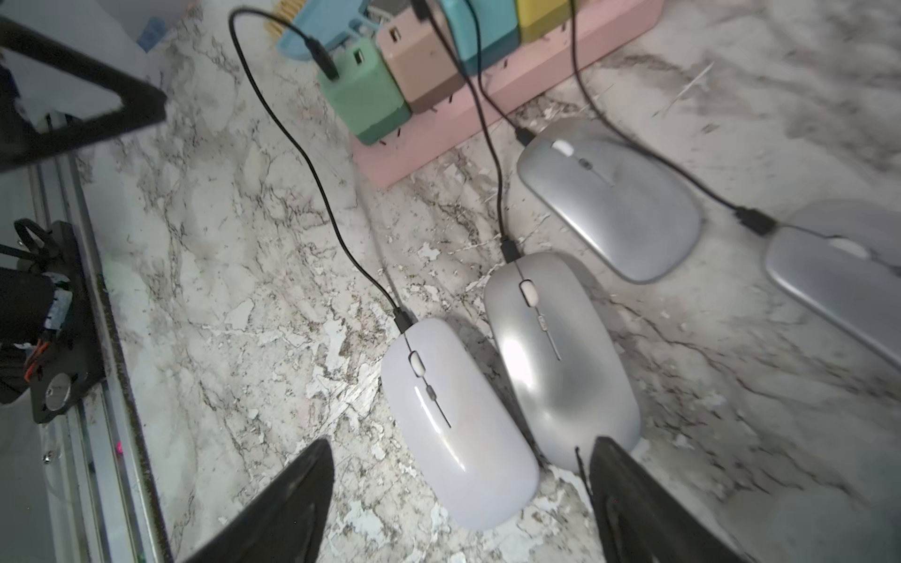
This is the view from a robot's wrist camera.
Operator: How far away is the flat white wireless mouse from the hand's fingertips? Tell me briefly.
Robot: roughly 7.3cm
